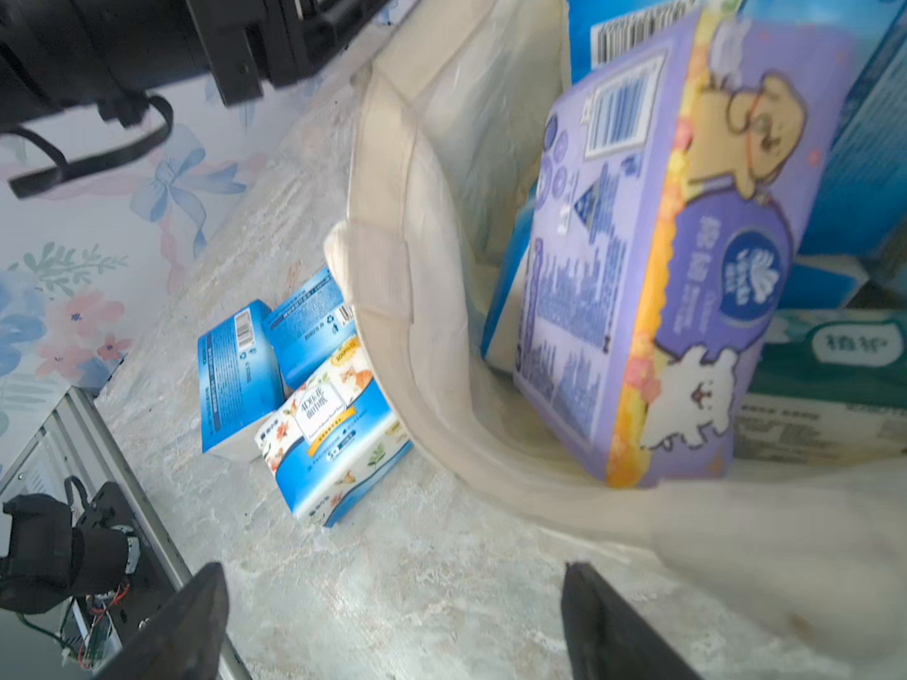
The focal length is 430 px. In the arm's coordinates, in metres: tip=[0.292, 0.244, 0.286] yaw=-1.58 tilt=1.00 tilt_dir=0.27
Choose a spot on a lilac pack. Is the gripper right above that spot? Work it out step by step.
Lilac pack: pixel (690, 137)
Going straight down, the gripper lands at: (548, 585)
Offset right in the image ≈ 0.086 m
Offset up in the image ≈ 0.111 m
Image right, in the arm's axes = (cos(yaw), sin(yaw)) = (cos(-1.58), sin(-1.58)) = (-0.009, -1.000)
Image up, in the arm's axes = (-sin(yaw), cos(yaw)) = (1.000, -0.009)
Move = offset right * image right + offset up * image up = 0.086 * (-0.009, -1.000) + 0.111 * (1.000, -0.009) = (0.110, -0.087) m
New position = tip + move = (0.292, 0.244) + (0.110, -0.087) = (0.402, 0.157) m
Length of the move = sqrt(0.110^2 + (-0.087)^2) = 0.140 m
Lined up (within 0.02 m)? 0.140 >= 0.02, so no
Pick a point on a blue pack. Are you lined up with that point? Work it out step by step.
Blue pack: pixel (238, 364)
Going straight down, the gripper lands at: (548, 585)
Offset right in the image ≈ -0.274 m
Offset up in the image ≈ 0.187 m
Image right, in the arm's axes = (cos(yaw), sin(yaw)) = (cos(-1.58), sin(-1.58)) = (-0.009, -1.000)
Image up, in the arm's axes = (-sin(yaw), cos(yaw)) = (1.000, -0.009)
Move = offset right * image right + offset up * image up = -0.274 * (-0.009, -1.000) + 0.187 * (1.000, -0.009) = (0.189, 0.272) m
New position = tip + move = (0.292, 0.244) + (0.189, 0.272) = (0.481, 0.516) m
Length of the move = sqrt(0.189^2 + 0.272^2) = 0.331 m
Lined up (within 0.02 m)? 0.331 >= 0.02, so no
